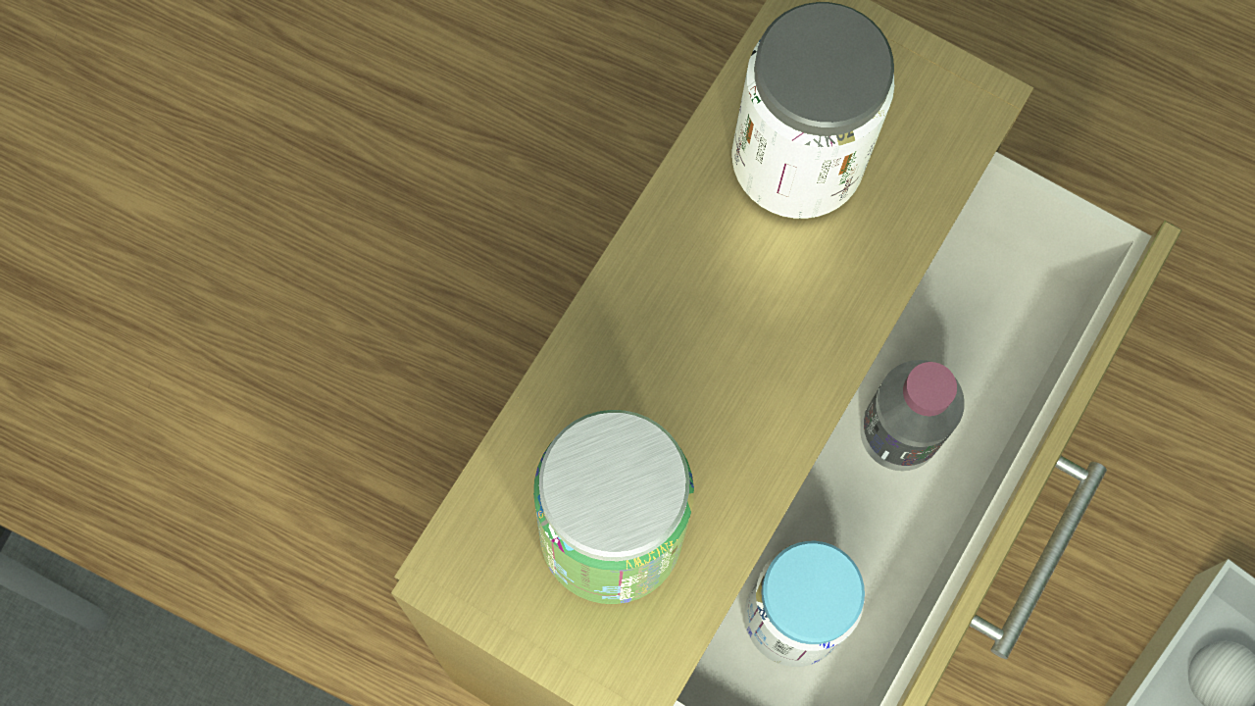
From the camera's viewpoint, the closer of the bottle located at 912,415 and the surface at 205,190 is the bottle located at 912,415.
Of the surface at 258,244 and the jar located at 804,603, the one nearer the lens is the jar located at 804,603.
From the viewpoint of this photo, the surface at 911,5 is 1.56 meters away.
In this image, the depth of the surface at 1195,689 is roughly 1.35 meters.
The distance between the lens and the surface at 342,79 is 1.53 meters.
